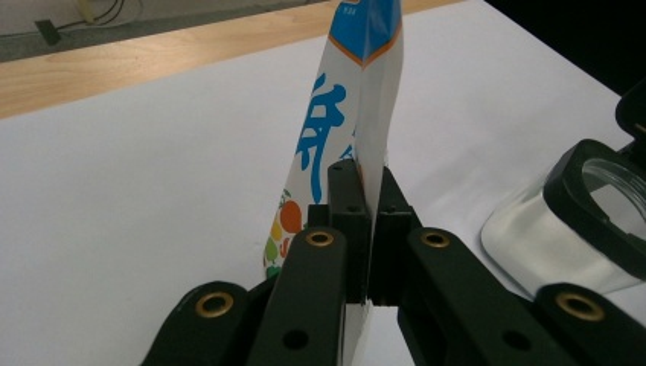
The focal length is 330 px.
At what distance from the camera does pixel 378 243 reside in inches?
3.28

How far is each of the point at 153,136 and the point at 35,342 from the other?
133mm

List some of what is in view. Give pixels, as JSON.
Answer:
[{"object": "pouch", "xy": [346, 128]}]

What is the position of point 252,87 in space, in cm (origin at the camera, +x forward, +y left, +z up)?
(28.3, 6.1, 8.2)

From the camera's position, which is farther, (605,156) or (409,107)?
(409,107)

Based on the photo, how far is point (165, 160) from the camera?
222 mm

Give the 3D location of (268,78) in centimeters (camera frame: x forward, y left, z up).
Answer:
(29.5, 4.8, 9.3)

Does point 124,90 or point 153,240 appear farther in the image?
point 124,90

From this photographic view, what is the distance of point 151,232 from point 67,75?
17.3cm

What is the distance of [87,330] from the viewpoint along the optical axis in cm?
15.9

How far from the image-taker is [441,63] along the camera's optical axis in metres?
0.382

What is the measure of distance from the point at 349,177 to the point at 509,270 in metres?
0.186

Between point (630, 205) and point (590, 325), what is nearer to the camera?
point (590, 325)

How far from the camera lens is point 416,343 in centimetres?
7.2

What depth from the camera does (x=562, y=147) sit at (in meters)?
0.347

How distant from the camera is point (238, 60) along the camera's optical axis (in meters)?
0.299

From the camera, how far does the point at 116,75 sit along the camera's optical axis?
10.93 inches

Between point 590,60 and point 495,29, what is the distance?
296 millimetres
